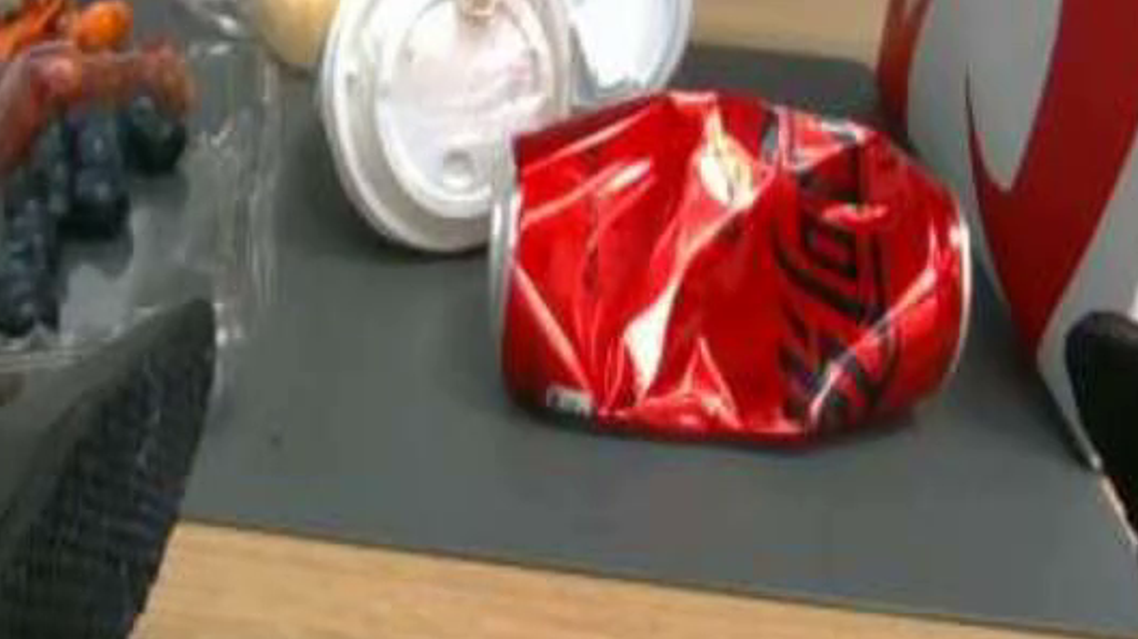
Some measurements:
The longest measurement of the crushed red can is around 135mm.
